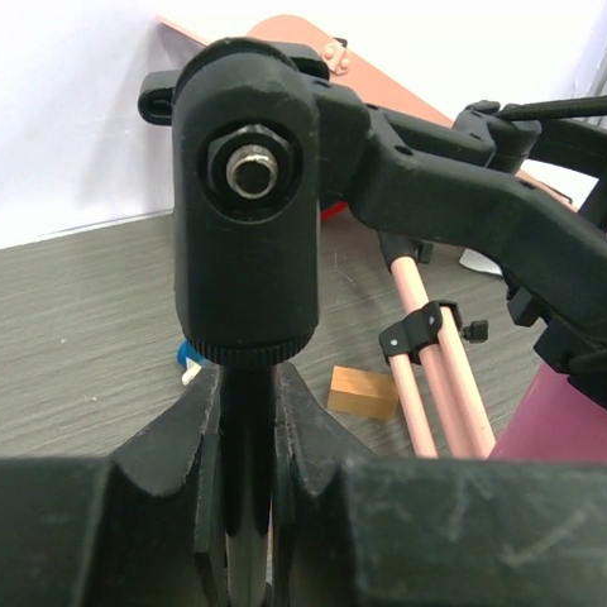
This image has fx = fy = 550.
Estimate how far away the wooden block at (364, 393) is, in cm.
40.0
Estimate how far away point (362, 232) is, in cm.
60.2
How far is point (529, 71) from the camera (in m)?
0.764
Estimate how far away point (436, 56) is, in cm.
68.1
